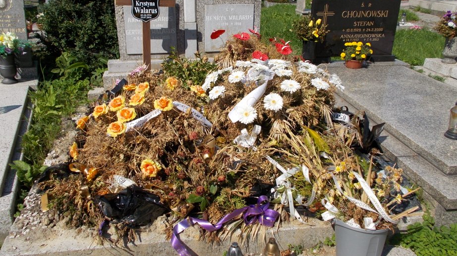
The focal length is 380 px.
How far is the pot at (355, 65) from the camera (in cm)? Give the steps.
Edges: (345, 63), (362, 65)
Real size ≈ 18.3 cm
Size in the image = √((362 - 345)² + (65 - 63)²) = 17 px
Distance = focal length × real size / size in the image = 380 × 18.3 / 17 = 409.1 cm
